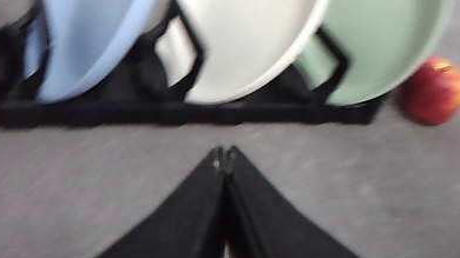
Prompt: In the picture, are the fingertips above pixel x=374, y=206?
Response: yes

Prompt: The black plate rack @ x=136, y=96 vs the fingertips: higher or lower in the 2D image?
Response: higher

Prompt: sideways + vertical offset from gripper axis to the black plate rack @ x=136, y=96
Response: 3.2 inches to the left; 5.3 inches down

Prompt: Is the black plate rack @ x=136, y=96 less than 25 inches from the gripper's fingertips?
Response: yes

